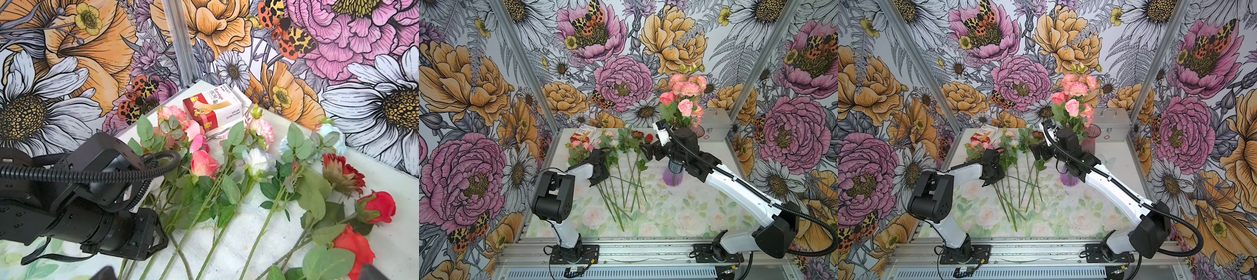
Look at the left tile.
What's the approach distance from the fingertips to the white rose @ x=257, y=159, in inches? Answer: Roughly 13.6 in.
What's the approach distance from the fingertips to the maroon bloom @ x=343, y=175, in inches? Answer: Roughly 11.7 in.
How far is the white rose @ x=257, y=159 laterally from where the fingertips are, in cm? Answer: 3.9 cm right.
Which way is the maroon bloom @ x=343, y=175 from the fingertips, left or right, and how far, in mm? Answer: 190 mm right.
